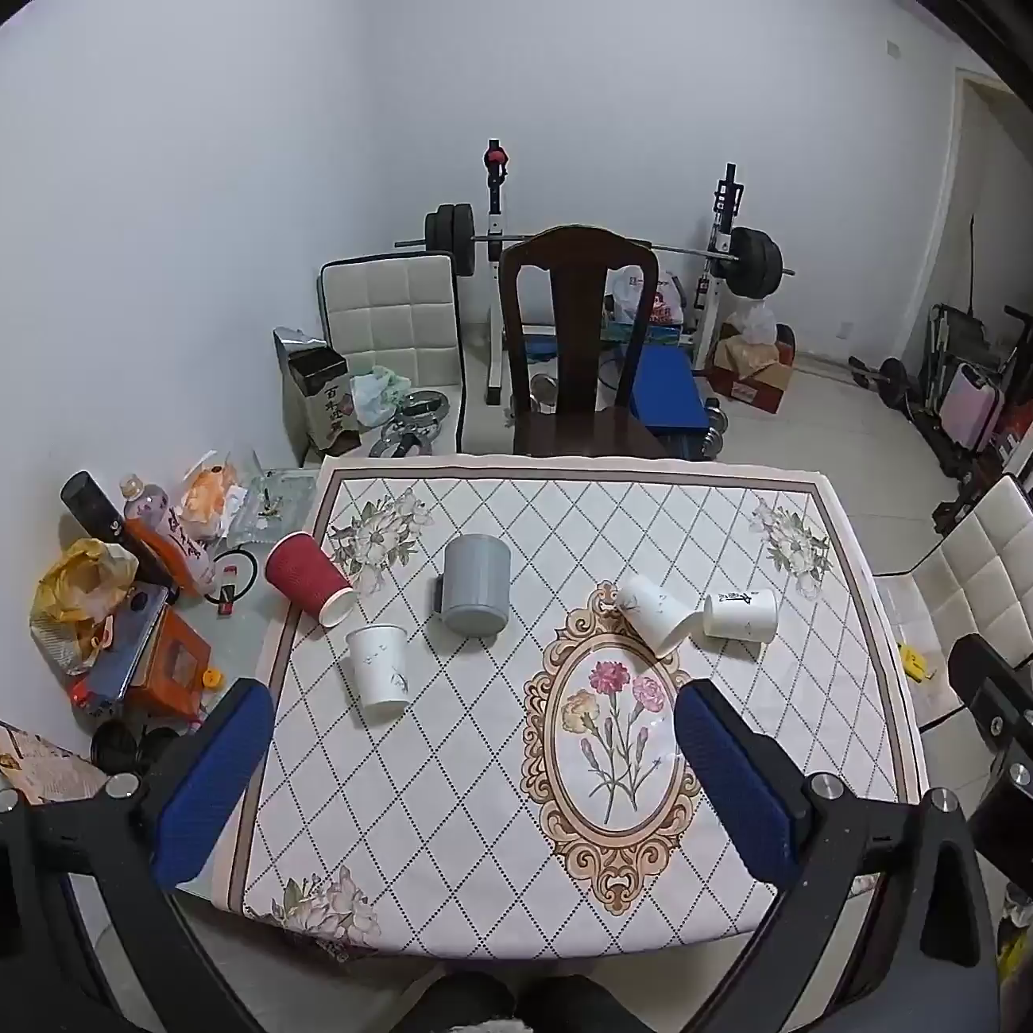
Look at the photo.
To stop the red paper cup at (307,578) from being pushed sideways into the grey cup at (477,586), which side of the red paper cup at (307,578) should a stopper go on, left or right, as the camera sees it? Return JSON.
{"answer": "right"}
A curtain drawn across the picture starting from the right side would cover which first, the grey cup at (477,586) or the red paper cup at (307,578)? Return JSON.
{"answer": "the grey cup"}
